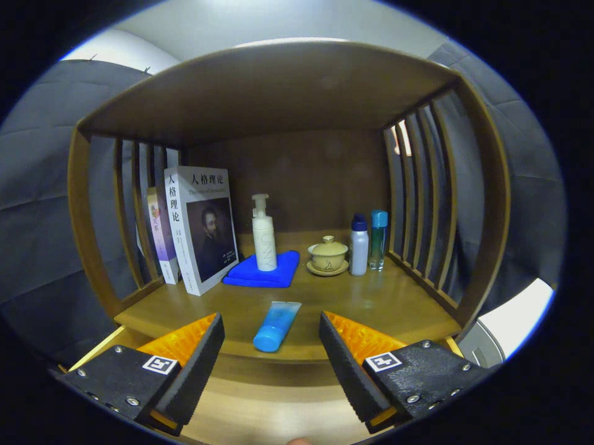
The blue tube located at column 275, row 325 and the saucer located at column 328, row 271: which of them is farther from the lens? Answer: saucer
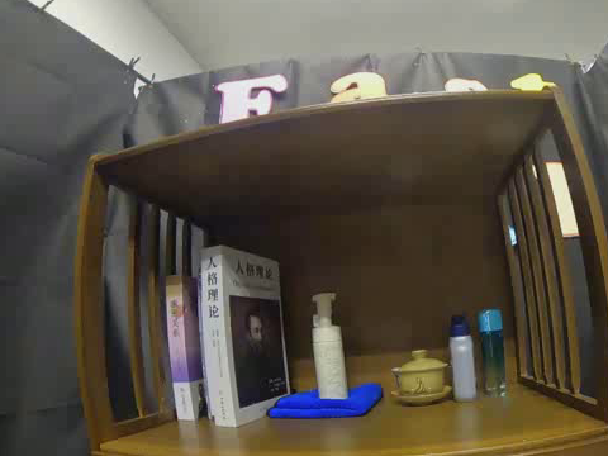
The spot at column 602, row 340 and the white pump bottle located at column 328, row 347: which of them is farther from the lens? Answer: white pump bottle located at column 328, row 347
